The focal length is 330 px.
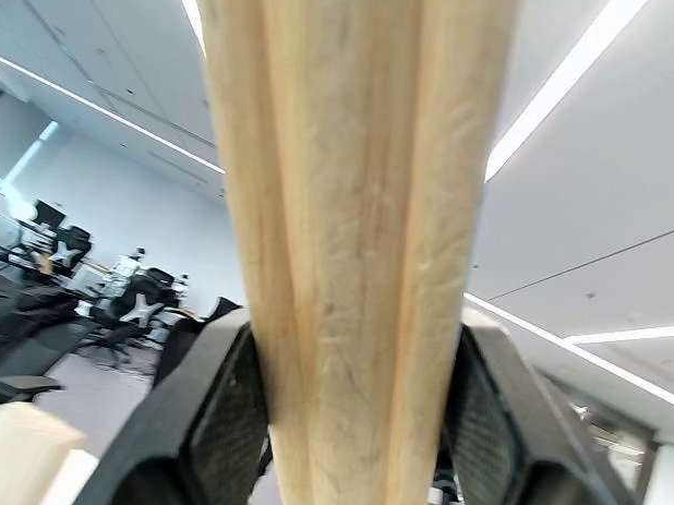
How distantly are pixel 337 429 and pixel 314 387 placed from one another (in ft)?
0.040

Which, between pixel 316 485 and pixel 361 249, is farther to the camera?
pixel 316 485

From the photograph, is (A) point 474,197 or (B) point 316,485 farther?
(B) point 316,485

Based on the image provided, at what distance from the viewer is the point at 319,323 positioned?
0.065 metres

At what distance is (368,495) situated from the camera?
0.263ft

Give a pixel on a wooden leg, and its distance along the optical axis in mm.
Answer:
(359, 211), 58 mm

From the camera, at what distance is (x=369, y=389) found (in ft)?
0.224

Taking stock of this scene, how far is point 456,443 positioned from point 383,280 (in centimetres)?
4.1

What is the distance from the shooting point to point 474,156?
54mm

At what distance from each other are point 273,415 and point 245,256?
40mm

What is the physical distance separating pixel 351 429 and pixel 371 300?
0.109 ft

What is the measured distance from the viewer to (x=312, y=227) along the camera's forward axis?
60 mm

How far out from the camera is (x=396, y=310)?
6.2 cm

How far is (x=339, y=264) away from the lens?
0.060m

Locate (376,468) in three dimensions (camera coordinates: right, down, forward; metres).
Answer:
(0.010, 0.052, 0.076)

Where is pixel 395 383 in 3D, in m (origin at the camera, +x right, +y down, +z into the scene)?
(0.012, 0.028, 0.068)

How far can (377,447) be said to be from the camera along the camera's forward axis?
7.4 centimetres
